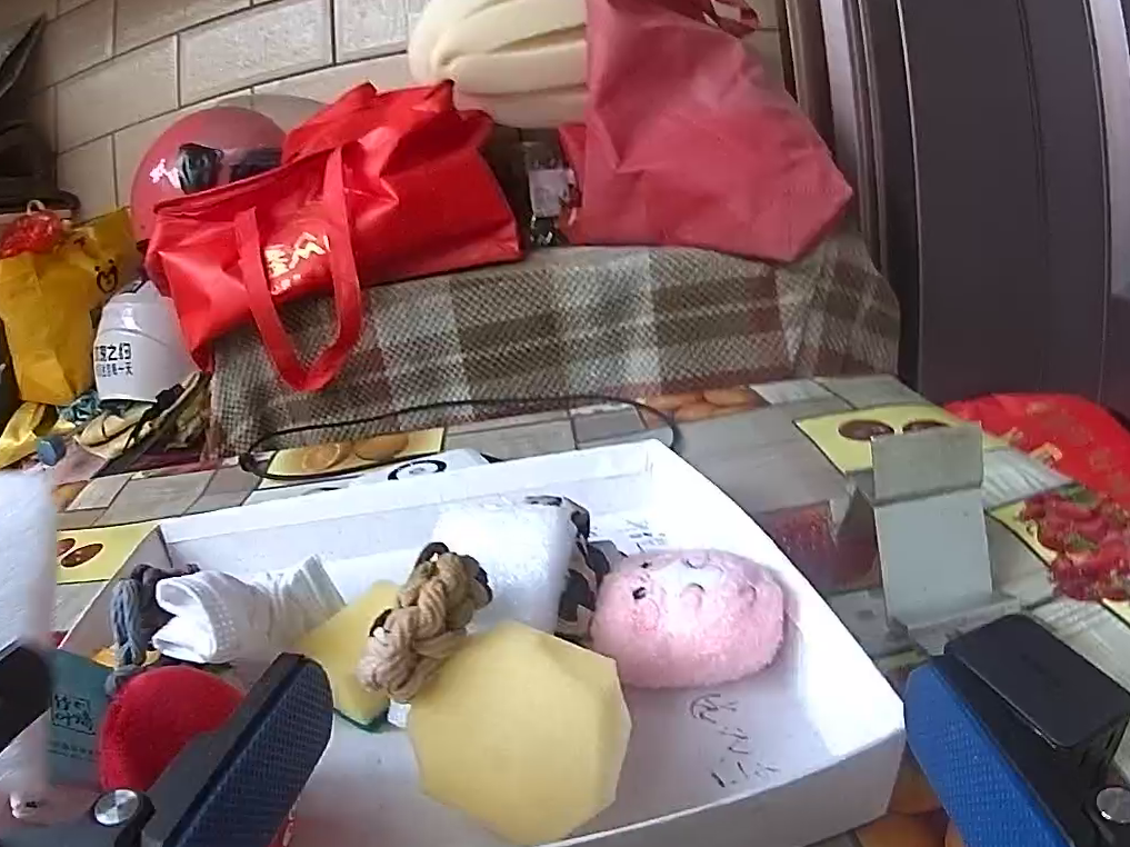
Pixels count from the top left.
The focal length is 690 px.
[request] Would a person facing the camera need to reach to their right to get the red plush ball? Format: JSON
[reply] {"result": "yes"}
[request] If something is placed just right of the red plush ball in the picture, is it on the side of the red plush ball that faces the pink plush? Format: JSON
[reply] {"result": "yes"}
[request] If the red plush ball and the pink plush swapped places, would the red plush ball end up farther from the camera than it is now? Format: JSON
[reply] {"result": "yes"}
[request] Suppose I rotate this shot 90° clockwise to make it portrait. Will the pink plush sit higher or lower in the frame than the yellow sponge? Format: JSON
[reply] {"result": "lower"}
